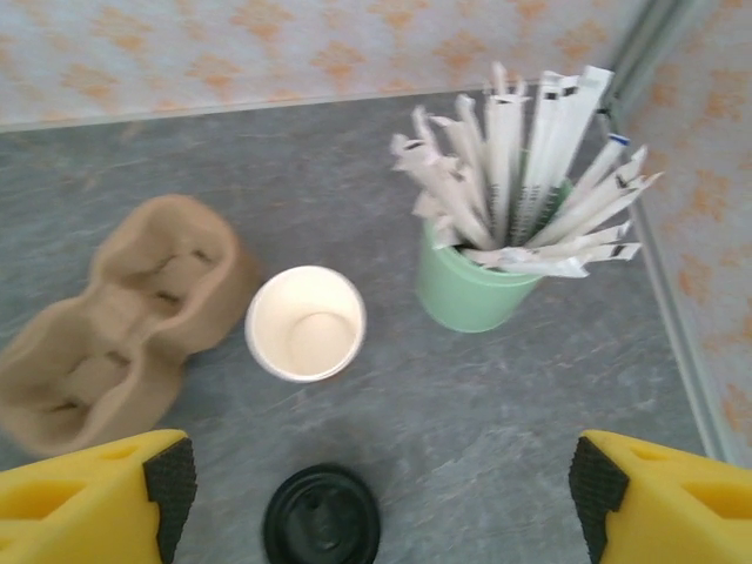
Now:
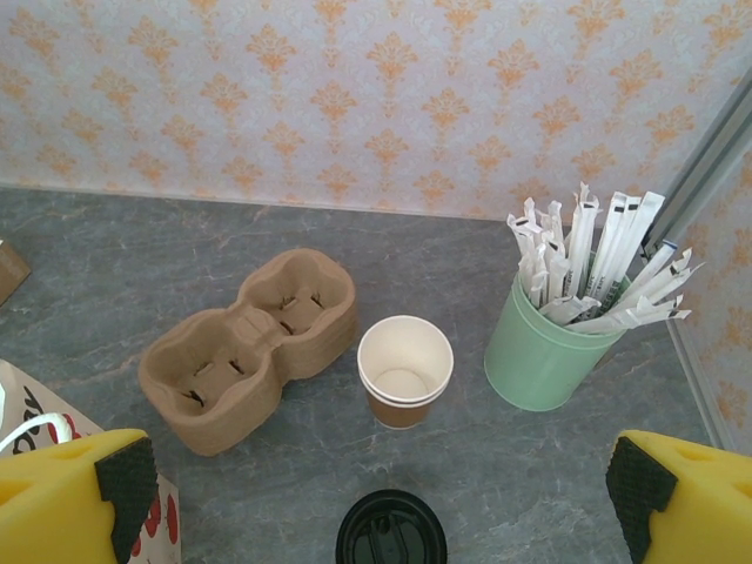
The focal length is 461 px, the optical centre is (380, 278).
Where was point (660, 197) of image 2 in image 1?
[605, 72]
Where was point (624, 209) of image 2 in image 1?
[558, 96]
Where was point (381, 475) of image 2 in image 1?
[313, 434]
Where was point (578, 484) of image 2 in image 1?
[526, 406]
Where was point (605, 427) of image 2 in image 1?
[555, 336]
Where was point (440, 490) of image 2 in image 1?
[379, 439]
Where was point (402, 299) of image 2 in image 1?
[316, 219]
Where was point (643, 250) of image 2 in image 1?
[601, 104]
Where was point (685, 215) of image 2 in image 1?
[652, 53]
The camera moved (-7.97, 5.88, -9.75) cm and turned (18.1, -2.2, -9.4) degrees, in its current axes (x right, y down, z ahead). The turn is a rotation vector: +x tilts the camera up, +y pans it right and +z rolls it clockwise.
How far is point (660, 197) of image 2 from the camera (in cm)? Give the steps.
Same point in image 1: (605, 72)
Lens distortion: small
With the camera's turn undone = (605, 72) rotated by (-18.1, 2.2, 9.4) degrees = (628, 264)
Disparity in y = 264 - 197 = 67 px
Pixels from centre = 264 - 278 = -14 px
Depth = (focal length * move down - pixels from centre * move ahead) / disparity = (461 * 5.88 - (-14) * (-9.75)) / 67 = (2710.68 - 136.5) / 67 = 2574.18 / 67 = 38.4 cm
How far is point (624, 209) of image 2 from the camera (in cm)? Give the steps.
Same point in image 1: (558, 96)
Lens distortion: small
With the camera's turn undone = (558, 96) rotated by (-18.1, 2.2, 9.4) degrees = (582, 279)
Disparity in y = 279 - 209 = 70 px
Pixels from centre = 279 - 278 = 1 px
Depth = (focal length * move down - pixels from centre * move ahead) / disparity = (461 * 5.88 - 1 * (-9.75)) / 70 = (2710.68 - (-9.75)) / 70 = 2720.43 / 70 = 38.9 cm
